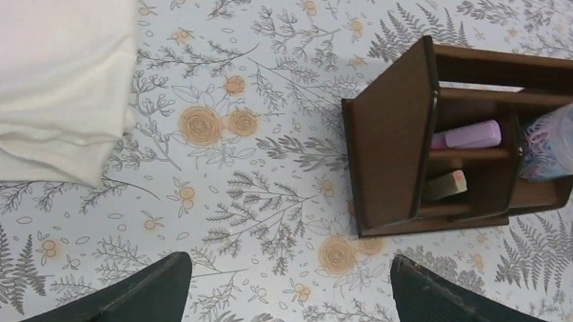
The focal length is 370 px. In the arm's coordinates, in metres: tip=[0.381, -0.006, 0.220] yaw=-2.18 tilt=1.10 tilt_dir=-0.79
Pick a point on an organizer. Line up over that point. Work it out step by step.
Organizer: at (392, 118)
Going straight down, the gripper lands at: (216, 278)
Offset right in the picture ≈ 0.128 m
Offset up in the picture ≈ 0.132 m
Picture right, in the arm's axes = (cos(yaw), sin(yaw)) = (cos(-2.18), sin(-2.18)) = (-0.572, -0.820)
Picture up, in the arm's axes = (-sin(yaw), cos(yaw)) = (0.820, -0.572)
Move = offset right × picture right + offset up × picture up = 0.128 × (-0.572, -0.820) + 0.132 × (0.820, -0.572) = (0.035, -0.180) m
New position = tip + move = (0.381, -0.006) + (0.035, -0.180) = (0.416, -0.186) m
Distance to move = √(0.035² + (-0.180)²) = 0.183 m
Lined up before moving (within 0.02 m)? 0.183 ≥ 0.02, so no
